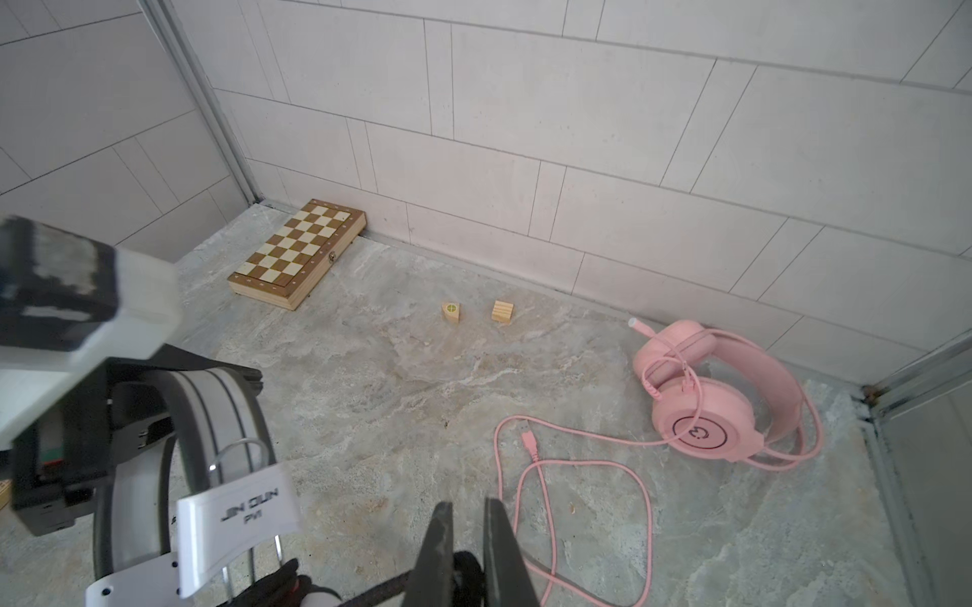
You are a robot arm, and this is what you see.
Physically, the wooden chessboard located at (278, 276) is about 241 millimetres in length.
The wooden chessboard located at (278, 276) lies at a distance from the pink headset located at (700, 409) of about 625 millimetres.
